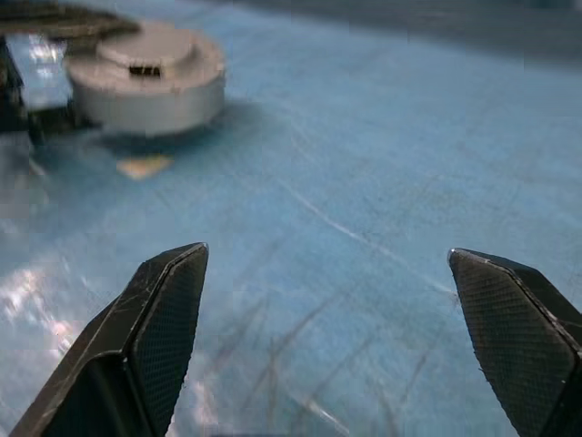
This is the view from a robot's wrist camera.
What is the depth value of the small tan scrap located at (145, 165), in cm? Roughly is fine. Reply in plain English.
The distance from the camera to the small tan scrap located at (145, 165) is 23 centimetres.
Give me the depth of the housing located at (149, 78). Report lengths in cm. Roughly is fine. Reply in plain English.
The camera sees the housing located at (149, 78) at a depth of 20 centimetres.
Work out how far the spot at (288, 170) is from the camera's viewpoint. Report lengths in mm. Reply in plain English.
The camera sees the spot at (288, 170) at a depth of 215 millimetres.
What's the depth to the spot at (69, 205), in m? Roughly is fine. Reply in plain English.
Seen from the camera, the spot at (69, 205) lies at a depth of 0.21 metres.
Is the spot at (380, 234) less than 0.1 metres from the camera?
No.
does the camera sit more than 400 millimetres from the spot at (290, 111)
No.
